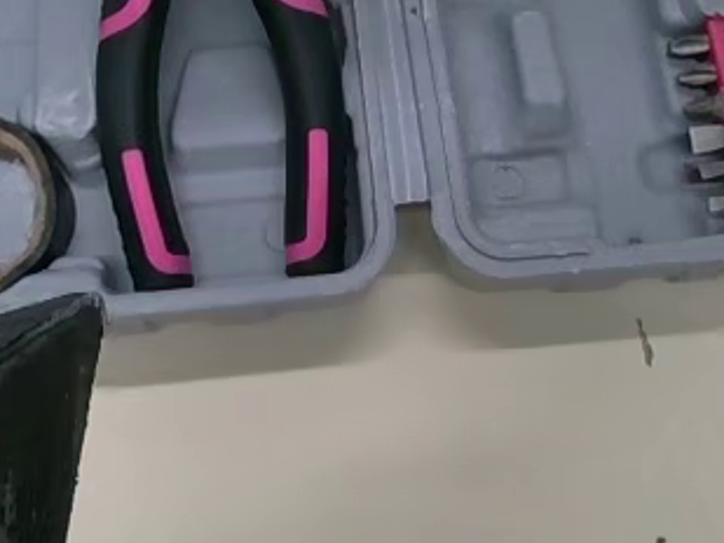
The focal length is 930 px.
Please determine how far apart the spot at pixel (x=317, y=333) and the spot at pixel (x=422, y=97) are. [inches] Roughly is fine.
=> Approx. 2 inches.
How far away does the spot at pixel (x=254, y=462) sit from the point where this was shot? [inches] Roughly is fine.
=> Approx. 7 inches.
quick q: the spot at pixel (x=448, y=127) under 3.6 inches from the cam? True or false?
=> False.
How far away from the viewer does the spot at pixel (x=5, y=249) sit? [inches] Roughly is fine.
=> Approx. 8 inches.
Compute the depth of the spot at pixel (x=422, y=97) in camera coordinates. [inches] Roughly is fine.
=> Approx. 8 inches.
